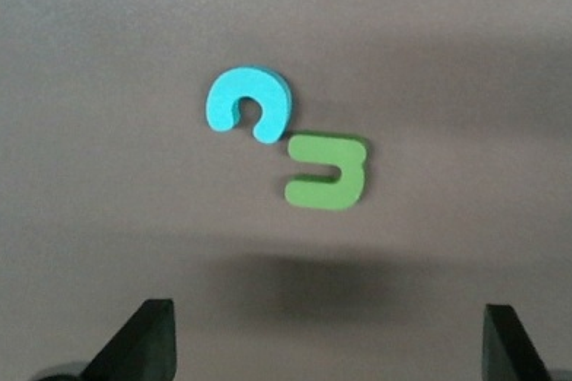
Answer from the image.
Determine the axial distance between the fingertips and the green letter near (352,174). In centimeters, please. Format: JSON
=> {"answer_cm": 1.7}
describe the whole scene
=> A light-blue curved letter piece and a green U-shaped letter piece lie close together on a plain grey-brown surface. Two dark gripper fingers show at the bottom left and bottom right. Soft shadows fall across the surface, and nothing else is lying on it.
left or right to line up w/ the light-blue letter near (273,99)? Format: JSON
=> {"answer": "left"}
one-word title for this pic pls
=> Letters
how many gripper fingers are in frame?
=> Two
